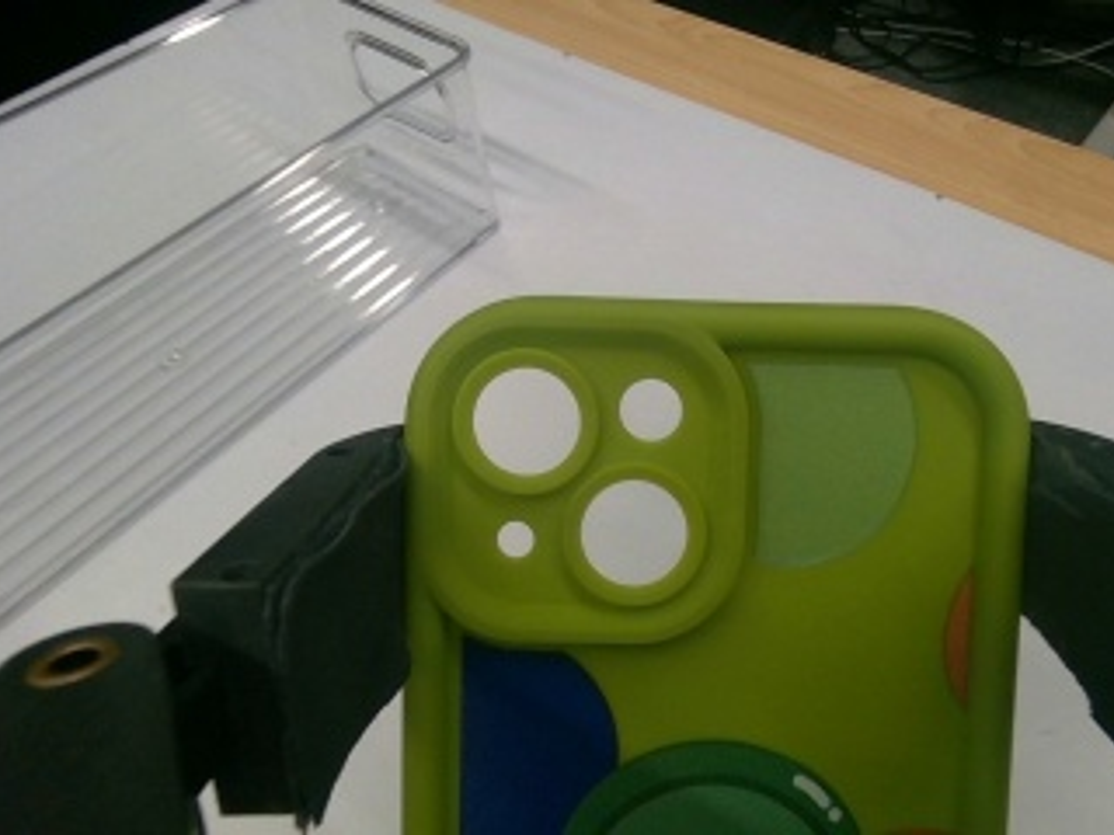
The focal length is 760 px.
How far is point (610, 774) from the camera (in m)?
0.085
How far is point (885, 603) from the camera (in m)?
0.085
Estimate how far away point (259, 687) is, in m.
0.058
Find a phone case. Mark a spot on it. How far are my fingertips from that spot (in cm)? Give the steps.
Where the fingertips would meet: pixel (705, 475), depth ≈ 11.2 cm
Phone case: pixel (715, 488), depth ≈ 8.5 cm
Ahead = object depth - fingertip depth = 8.5 - 11.2 = -2.7 cm
Right of the fingertips ≈ -0.1 cm
Down from the fingertips ≈ 0.0 cm
Total distance = √(ahead² + right² + down²) = √((-2.7)² + (-0.1)² + 0.0²) = 2.7 cm
